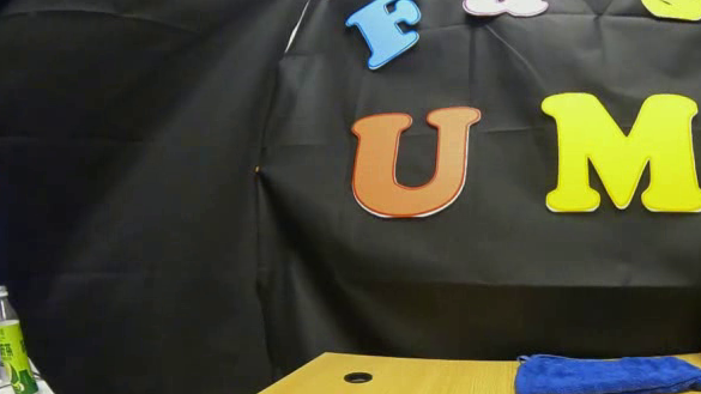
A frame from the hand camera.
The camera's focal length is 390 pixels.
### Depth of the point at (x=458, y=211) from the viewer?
751 millimetres

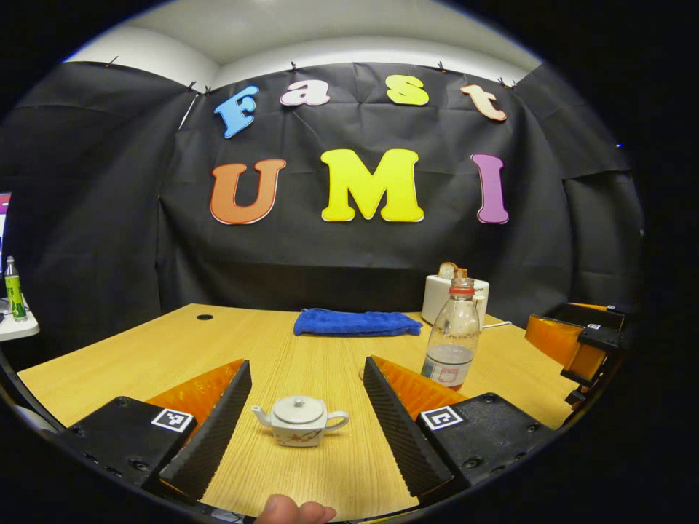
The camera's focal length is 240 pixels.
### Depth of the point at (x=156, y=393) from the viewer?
191 millimetres

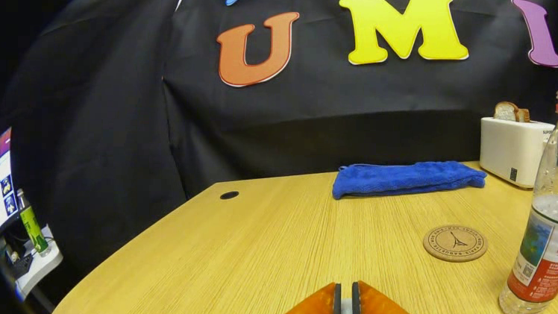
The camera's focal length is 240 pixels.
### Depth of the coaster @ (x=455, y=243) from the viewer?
218 millimetres

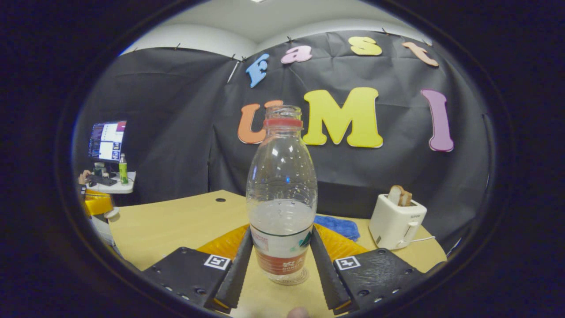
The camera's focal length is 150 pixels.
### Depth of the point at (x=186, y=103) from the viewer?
859 millimetres

